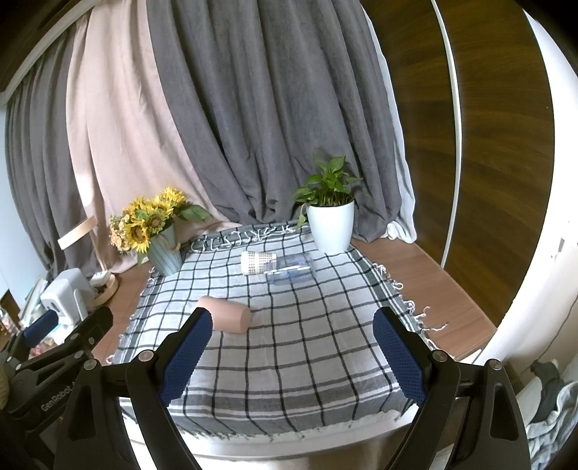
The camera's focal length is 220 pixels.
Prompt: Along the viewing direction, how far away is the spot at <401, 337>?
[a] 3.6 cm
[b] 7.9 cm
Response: [b]

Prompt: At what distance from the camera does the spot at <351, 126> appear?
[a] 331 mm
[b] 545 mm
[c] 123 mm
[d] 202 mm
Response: [b]

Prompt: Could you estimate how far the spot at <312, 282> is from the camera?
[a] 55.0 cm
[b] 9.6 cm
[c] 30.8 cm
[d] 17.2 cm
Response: [a]

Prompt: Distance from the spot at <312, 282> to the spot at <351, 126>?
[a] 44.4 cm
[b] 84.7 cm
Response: [a]

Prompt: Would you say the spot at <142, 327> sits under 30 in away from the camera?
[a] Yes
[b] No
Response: [a]

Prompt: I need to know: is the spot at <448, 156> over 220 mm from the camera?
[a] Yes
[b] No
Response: [a]

